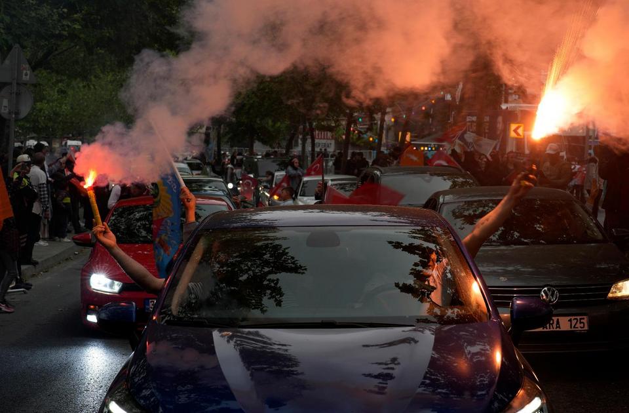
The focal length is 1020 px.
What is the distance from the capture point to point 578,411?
6.83 metres

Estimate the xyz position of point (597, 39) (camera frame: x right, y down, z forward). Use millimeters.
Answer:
(3425, -2020, 12383)

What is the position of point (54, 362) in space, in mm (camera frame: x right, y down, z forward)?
(-2202, 1325, 8664)

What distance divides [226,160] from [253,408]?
39.4 metres

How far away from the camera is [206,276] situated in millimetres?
5023

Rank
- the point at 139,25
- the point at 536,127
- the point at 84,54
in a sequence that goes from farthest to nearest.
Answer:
the point at 84,54
the point at 139,25
the point at 536,127

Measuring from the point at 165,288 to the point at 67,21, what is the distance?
2199cm

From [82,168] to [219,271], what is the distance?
249 centimetres

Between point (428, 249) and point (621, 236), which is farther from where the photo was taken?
point (621, 236)

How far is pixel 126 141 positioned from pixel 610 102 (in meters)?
6.47

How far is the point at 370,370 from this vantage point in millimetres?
3873

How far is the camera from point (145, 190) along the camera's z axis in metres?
14.5

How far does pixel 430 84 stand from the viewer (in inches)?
616

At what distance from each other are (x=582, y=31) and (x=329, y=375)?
31.8 ft

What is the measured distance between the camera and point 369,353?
4.07m

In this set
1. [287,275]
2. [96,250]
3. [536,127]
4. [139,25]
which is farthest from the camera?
[139,25]

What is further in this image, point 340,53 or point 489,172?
point 489,172

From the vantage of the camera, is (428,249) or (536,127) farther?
(536,127)

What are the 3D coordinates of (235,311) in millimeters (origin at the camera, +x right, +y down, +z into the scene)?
(-366, 484, 4734)

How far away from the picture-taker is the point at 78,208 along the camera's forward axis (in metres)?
22.2

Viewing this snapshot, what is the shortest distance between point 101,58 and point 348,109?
33.1ft

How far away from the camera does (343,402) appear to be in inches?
141

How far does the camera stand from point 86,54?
3444 centimetres
